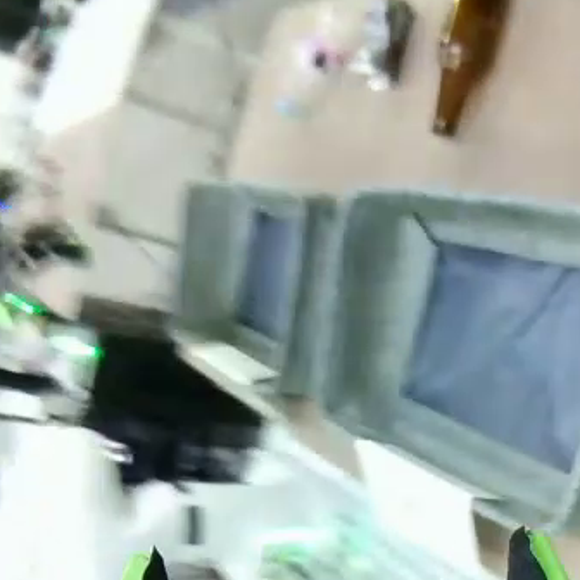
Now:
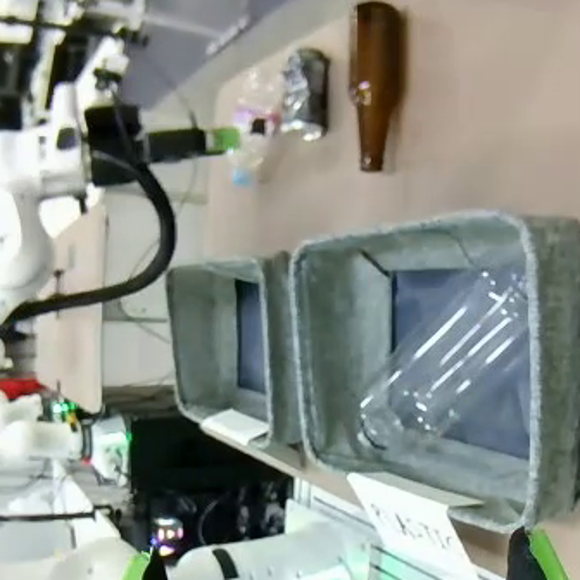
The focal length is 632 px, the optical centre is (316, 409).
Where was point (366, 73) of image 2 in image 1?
[461, 38]
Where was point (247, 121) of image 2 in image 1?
[309, 52]
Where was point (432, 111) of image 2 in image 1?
[520, 93]
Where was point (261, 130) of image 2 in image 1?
[322, 65]
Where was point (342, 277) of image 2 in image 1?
[389, 234]
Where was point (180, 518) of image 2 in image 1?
[132, 445]
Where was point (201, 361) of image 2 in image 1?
[206, 288]
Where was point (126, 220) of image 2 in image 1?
[141, 130]
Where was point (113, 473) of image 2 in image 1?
[74, 386]
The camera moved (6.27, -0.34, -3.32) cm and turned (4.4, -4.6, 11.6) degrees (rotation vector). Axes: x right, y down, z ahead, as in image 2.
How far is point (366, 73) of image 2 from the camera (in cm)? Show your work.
In image 1: (461, 38)
Lens distortion: too large to triangulate
Estimated depth ~ 59.3 cm
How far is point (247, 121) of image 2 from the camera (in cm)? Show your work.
In image 1: (309, 52)
Lens distortion: too large to triangulate
Estimated depth ~ 81.1 cm
